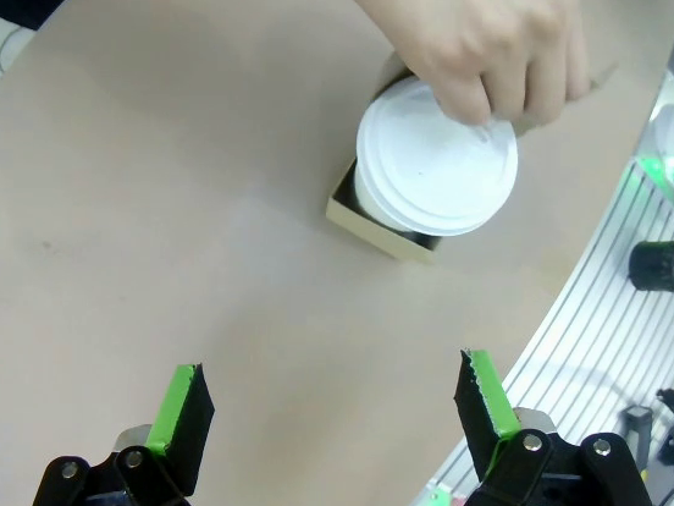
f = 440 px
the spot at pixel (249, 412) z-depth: 37.5 centimeters
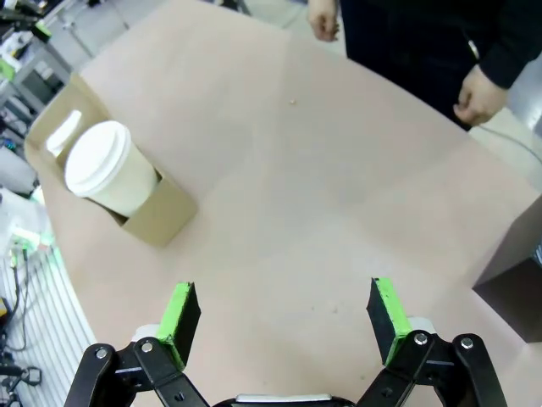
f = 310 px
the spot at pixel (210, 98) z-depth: 51.2 centimeters
